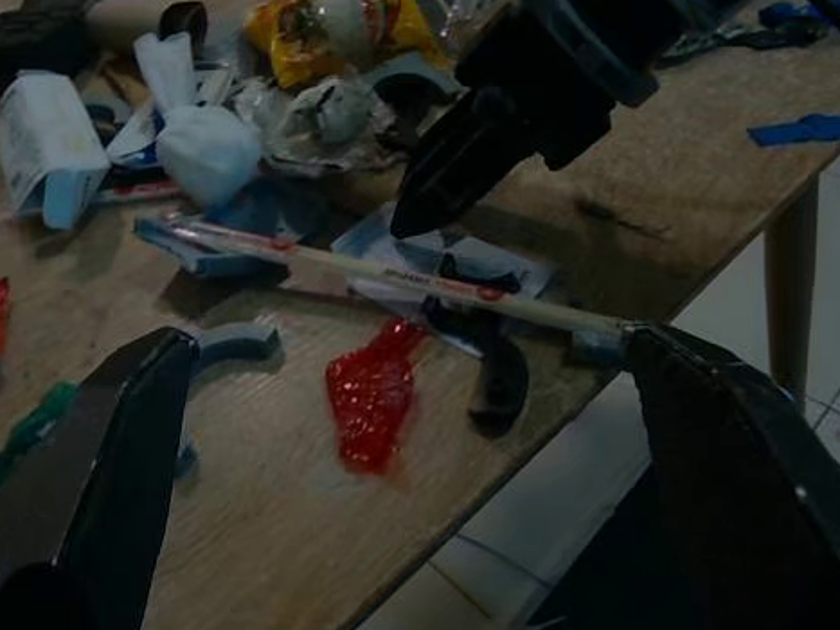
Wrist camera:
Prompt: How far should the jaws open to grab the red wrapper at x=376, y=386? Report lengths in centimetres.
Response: roughly 3.3 centimetres

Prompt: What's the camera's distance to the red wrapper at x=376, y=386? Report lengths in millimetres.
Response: roughly 272 millimetres

